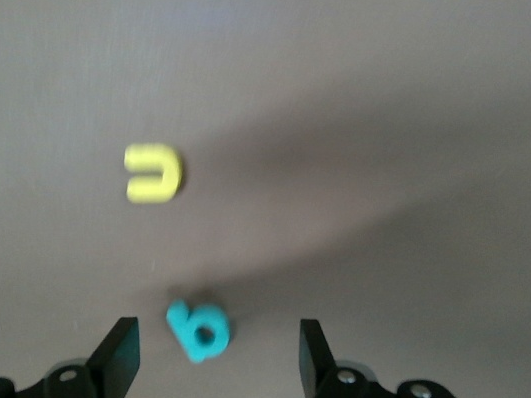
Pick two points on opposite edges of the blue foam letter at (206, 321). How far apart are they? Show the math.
Real size ≈ 2.6 cm
Opposite edges: (178, 339), (223, 312)
Size in the image = √((223 − 178)² + (339 − 312)²) = 52 px
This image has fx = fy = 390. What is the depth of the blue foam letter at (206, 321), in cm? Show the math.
Depth = focal length × real size / size in the image = 390 × 2.6 / 52 = 19.5 cm
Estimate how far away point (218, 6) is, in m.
0.166
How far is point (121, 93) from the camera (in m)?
0.174
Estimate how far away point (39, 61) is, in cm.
17.2
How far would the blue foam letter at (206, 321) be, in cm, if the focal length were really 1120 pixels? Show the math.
Depth = focal length × real size / size in the image = 1120 × 2.6 / 52 = 56.0 cm
